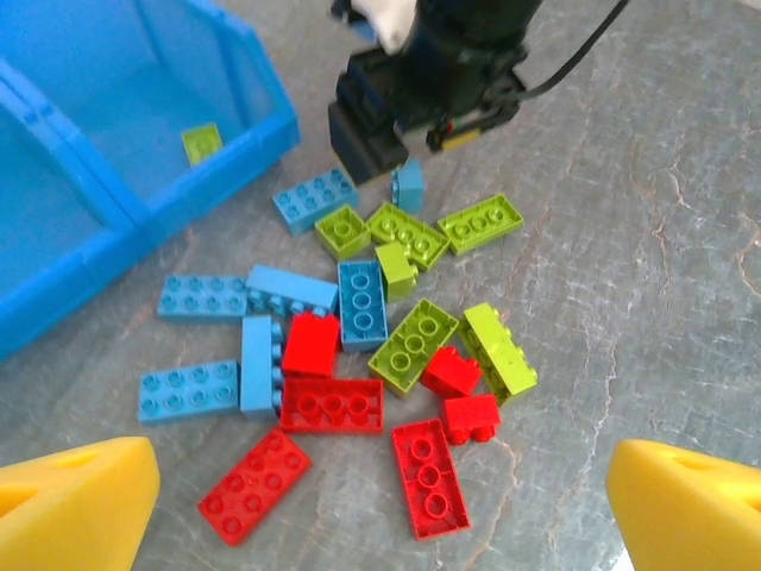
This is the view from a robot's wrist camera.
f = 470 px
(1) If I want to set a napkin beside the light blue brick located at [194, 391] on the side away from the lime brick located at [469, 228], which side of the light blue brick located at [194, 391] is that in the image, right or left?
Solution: left
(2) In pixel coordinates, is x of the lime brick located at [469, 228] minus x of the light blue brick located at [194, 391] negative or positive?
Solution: positive
